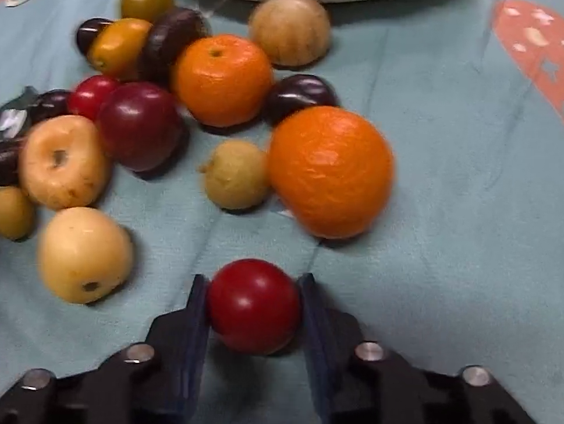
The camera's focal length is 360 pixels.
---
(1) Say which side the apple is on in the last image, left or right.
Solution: Left
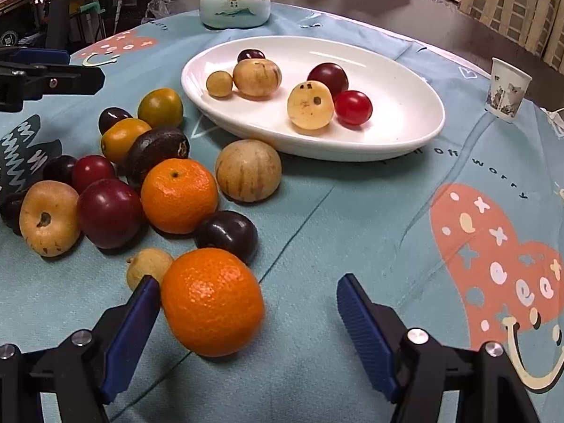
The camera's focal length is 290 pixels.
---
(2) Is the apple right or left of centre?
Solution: Left
